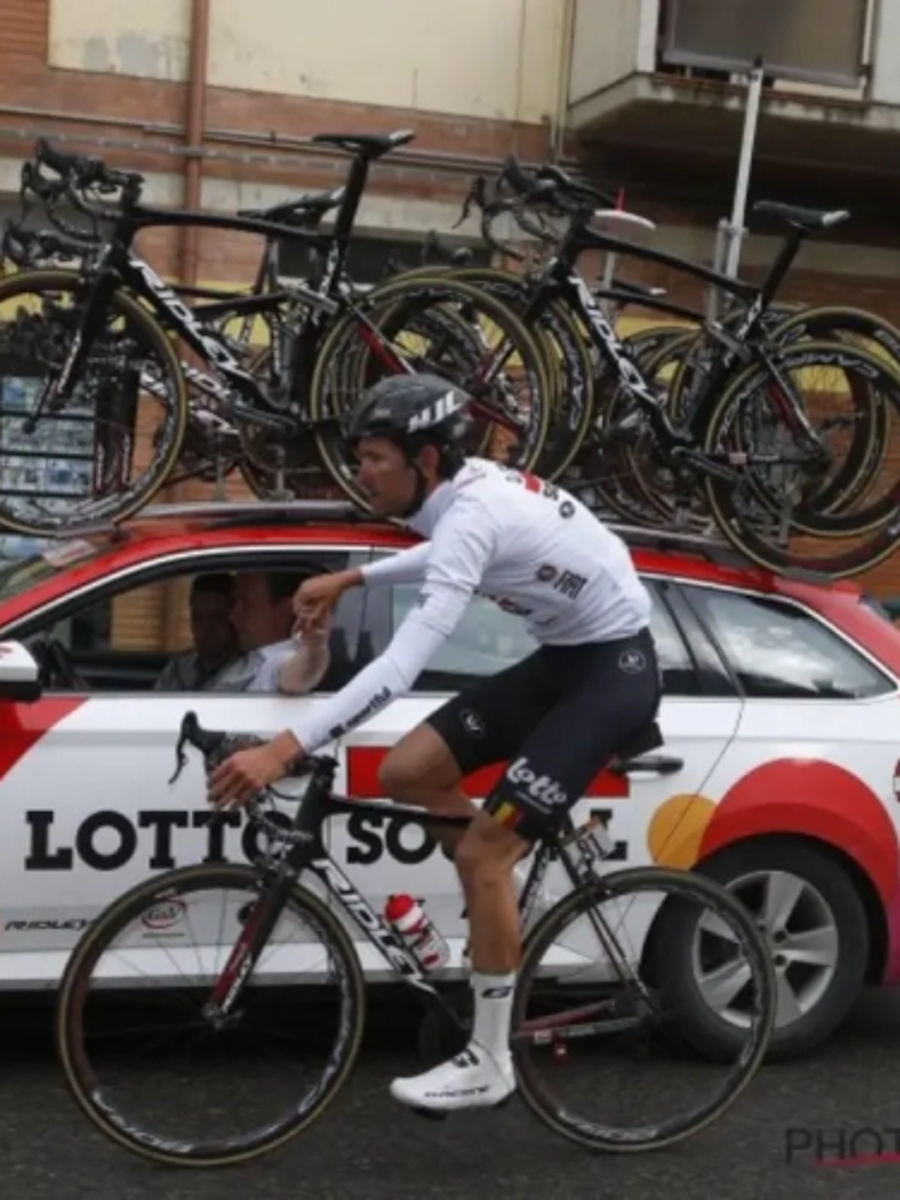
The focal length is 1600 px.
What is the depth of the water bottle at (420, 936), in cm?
407.8
